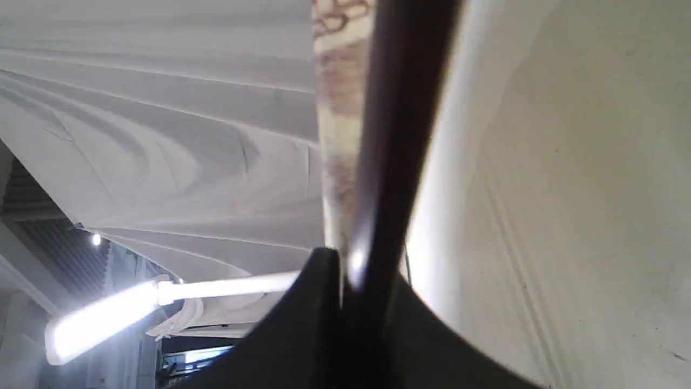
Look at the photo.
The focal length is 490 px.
The spot at <287, 95> appears at a camera distance of 1.6 m.
Looking through the camera, the spot at <97, 260> is about 5.3 m away.
The depth of the spot at <169, 210> minus the depth of the spot at <616, 334> comes out to 1.9 m.
The spot at <149, 151> lies at roughly 1.8 m from the camera.
